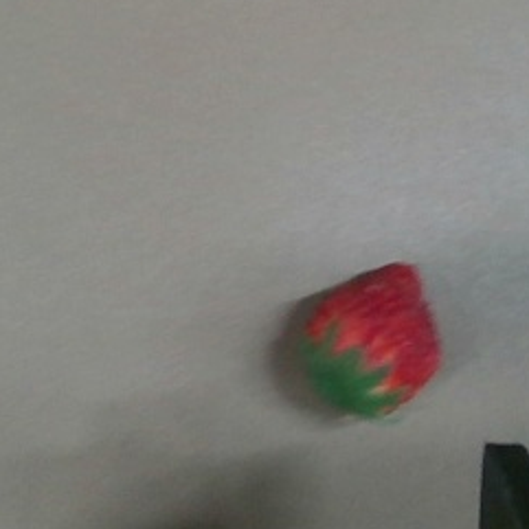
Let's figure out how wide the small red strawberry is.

30 mm

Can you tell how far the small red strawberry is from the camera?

184 mm

